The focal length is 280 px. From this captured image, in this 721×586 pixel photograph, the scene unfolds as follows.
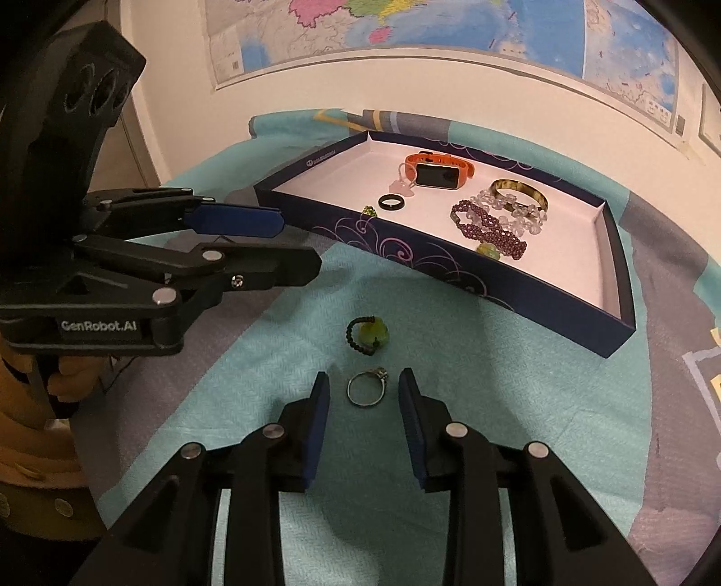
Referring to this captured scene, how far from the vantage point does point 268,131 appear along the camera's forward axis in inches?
17.86

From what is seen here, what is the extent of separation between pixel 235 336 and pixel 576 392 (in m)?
0.19

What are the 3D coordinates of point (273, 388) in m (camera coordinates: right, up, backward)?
(-0.043, -0.038, -0.127)

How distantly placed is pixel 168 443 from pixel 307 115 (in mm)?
505

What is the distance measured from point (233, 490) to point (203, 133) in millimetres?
941

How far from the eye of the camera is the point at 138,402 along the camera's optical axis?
0.12 m

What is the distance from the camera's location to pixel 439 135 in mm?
305

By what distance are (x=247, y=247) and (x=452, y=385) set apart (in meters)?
0.11

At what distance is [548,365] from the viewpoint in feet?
0.40

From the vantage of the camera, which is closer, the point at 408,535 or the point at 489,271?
the point at 408,535

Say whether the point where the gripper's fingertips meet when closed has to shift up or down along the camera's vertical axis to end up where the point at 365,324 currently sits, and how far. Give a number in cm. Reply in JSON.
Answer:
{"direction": "up", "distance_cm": 3.0}

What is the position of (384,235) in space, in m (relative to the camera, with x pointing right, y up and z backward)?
(0.014, 0.046, -0.165)

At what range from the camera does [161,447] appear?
0.10 meters

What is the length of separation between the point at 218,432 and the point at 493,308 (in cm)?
16.3

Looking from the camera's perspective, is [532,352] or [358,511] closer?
[358,511]

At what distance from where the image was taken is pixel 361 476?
10.0 centimetres

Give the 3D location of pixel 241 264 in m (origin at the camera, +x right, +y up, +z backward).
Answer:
(-0.043, 0.017, -0.091)

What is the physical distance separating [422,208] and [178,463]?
230 millimetres

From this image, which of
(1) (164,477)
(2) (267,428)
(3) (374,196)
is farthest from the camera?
(3) (374,196)

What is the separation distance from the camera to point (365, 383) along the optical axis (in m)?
0.13

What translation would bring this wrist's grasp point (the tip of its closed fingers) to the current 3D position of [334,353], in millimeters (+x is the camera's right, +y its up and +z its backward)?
(-15, 15, -9)

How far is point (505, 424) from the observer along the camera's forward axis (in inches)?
4.20

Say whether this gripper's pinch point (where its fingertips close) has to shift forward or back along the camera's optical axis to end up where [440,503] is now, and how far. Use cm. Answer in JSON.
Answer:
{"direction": "back", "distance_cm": 4.1}

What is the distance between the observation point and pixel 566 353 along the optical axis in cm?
12.5

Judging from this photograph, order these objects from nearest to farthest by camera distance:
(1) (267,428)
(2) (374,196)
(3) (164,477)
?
(3) (164,477), (1) (267,428), (2) (374,196)

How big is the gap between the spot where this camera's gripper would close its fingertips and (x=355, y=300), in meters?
0.05
